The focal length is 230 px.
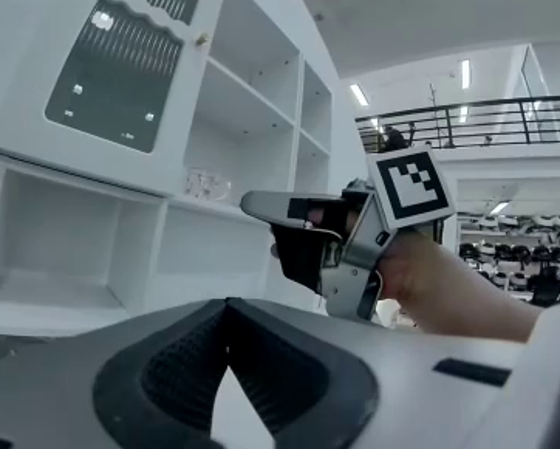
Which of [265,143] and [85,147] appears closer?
[85,147]

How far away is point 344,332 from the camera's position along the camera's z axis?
0.087 meters

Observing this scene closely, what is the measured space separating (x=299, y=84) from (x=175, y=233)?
0.657 m

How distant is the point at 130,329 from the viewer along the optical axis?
74mm

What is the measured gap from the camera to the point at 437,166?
19.1 centimetres

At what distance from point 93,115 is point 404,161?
0.390 meters

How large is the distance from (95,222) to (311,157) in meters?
0.827

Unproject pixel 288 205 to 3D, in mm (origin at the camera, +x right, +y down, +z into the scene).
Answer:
(8, -18, 222)

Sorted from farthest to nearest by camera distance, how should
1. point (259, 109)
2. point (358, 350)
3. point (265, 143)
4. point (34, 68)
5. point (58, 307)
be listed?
point (265, 143) → point (259, 109) → point (58, 307) → point (34, 68) → point (358, 350)

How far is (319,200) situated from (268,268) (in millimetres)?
923

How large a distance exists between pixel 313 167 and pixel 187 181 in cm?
59.2

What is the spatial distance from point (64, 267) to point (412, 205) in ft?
2.153

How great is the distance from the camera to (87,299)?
0.392 metres

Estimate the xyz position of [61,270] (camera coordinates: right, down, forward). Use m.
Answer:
(-0.499, 0.136, 0.404)

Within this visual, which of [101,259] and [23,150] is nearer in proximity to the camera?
[23,150]

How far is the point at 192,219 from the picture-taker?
0.727 m

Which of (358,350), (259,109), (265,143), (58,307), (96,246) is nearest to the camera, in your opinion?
(358,350)

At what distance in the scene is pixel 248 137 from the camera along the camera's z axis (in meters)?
0.808

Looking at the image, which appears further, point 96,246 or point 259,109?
point 259,109

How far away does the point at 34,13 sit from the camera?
122 mm

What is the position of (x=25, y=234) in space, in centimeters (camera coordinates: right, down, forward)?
(-54.0, 5.4, 32.7)

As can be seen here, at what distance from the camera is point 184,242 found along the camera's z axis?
713 millimetres

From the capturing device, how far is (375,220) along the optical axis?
0.621 ft
